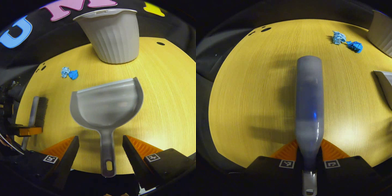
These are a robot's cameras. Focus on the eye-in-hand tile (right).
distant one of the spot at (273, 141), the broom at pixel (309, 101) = the spot at (273, 141)
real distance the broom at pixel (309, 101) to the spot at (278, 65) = 142 millimeters
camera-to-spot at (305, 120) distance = 101 millimeters
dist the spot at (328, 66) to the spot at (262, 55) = 190 millimeters
